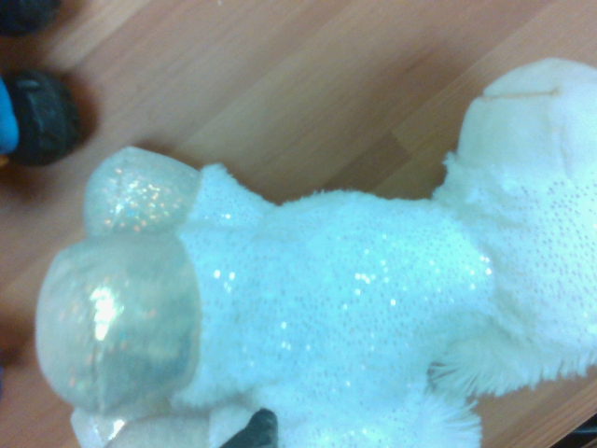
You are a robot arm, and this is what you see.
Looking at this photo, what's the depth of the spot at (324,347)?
19.7 cm.
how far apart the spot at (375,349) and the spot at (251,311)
4.5 cm.
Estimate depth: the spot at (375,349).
19.7 cm.
